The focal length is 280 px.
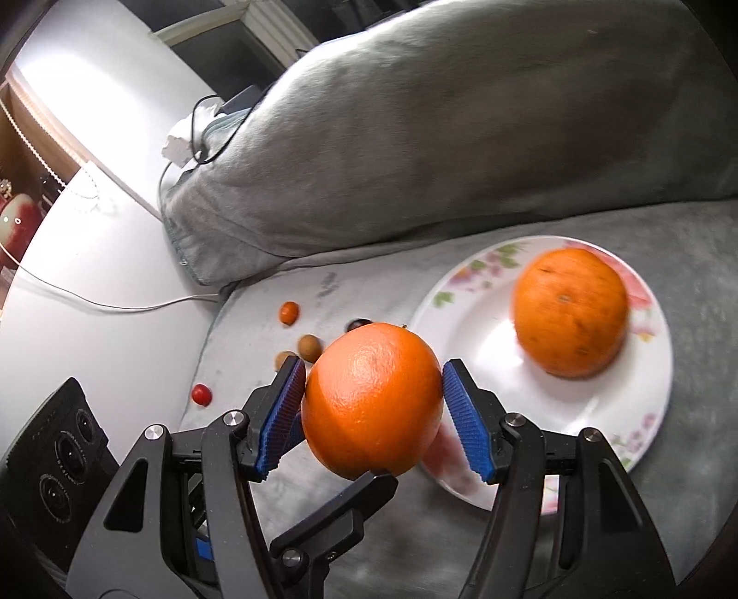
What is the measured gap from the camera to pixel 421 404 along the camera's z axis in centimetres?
11.1

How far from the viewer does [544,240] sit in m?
0.173

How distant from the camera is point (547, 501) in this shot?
9.4cm

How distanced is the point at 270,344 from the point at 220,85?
0.754m

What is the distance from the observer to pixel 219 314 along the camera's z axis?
1.508 ft

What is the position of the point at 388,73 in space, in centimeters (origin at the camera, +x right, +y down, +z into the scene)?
(1.1, -13.8, 14.2)

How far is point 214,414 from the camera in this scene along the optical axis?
331 mm

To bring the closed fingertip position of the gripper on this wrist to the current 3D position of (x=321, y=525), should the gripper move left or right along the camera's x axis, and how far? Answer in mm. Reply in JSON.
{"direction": "left", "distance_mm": 18}

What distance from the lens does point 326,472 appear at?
0.205 m

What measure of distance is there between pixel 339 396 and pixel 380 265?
0.205m

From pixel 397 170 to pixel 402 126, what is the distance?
40 millimetres

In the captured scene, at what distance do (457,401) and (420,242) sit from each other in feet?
0.686

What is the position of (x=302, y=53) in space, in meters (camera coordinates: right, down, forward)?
(-0.226, -0.792, 0.679)

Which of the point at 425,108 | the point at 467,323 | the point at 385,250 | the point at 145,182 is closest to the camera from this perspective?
the point at 425,108

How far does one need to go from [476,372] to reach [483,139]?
162 millimetres

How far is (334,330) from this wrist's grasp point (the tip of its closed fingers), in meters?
0.163

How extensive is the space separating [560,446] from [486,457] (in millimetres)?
26

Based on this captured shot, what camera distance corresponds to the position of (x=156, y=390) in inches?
14.13

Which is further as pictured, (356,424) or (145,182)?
(145,182)

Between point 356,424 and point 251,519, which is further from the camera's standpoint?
point 356,424

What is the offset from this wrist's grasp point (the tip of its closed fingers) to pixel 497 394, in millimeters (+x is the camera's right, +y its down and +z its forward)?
(82, 32, 36)

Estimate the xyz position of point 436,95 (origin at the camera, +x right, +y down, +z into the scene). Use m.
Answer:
(0.042, -0.125, 0.147)

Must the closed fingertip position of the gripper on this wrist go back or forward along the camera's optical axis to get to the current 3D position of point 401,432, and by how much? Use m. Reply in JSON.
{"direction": "back", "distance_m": 0.025}

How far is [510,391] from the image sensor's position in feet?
0.528

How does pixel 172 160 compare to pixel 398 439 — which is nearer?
pixel 398 439

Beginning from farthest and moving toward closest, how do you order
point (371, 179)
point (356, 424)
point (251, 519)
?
1. point (371, 179)
2. point (356, 424)
3. point (251, 519)

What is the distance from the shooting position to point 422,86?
0.144m
